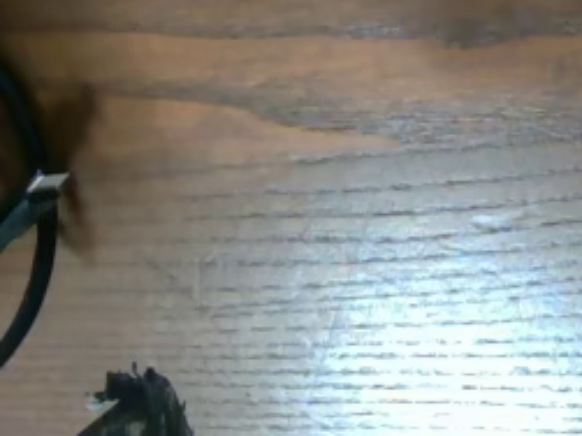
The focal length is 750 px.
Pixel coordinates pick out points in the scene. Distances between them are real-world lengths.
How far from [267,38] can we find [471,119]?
0.048 metres

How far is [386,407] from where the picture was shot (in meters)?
0.181

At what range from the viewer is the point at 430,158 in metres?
0.159

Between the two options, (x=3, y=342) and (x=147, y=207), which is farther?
(x=3, y=342)

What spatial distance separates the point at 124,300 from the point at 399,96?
90 mm

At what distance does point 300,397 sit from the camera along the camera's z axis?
0.189m

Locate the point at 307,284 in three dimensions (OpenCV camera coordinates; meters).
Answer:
(0.004, 0.015, 0.179)

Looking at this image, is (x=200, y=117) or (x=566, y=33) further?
(x=200, y=117)

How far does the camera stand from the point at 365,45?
157mm

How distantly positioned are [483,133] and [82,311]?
0.375 ft

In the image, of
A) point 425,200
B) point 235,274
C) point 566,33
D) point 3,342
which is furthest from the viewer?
point 3,342

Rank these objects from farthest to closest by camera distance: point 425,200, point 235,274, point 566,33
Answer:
1. point 235,274
2. point 425,200
3. point 566,33

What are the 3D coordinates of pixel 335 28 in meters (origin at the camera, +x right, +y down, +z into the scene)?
(0.010, -0.040, 0.158)

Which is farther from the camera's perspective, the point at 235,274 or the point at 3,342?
the point at 3,342

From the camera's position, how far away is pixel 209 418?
20.1 cm

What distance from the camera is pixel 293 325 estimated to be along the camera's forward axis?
0.602 ft

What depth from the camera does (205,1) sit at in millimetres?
167

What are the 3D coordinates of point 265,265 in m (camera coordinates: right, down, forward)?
(-0.005, 0.011, 0.181)

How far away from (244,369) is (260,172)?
0.168 ft

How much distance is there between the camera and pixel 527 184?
0.502ft

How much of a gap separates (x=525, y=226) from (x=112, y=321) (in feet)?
0.355

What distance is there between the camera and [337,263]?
0.175 meters

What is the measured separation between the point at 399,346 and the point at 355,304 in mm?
14
